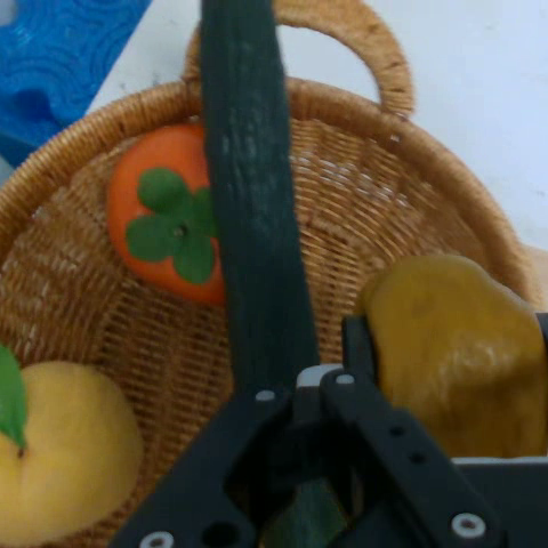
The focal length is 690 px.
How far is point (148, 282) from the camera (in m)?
0.353
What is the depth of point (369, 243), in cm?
36.5
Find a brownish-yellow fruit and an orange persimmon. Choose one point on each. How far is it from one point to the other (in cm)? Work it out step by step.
Brownish-yellow fruit: at (465, 355), depth ≈ 16.2 cm
Orange persimmon: at (160, 223), depth ≈ 30.8 cm
Difference across the image ≈ 11.7 cm
Depth difference = 30.8 − 16.2 = 14.6 cm
Straight-line distance = √(difference across the image² + depth difference²) = √(11.7² + 14.6²) = 18.7 cm
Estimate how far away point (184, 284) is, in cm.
31.1
